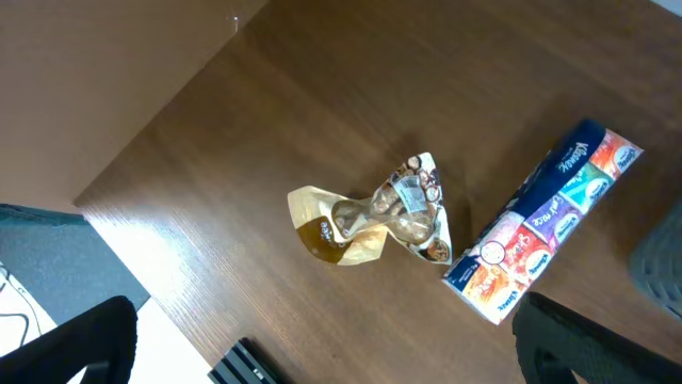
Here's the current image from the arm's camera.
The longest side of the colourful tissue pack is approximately 27 cm.
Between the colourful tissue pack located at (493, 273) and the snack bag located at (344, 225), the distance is 18 cm.
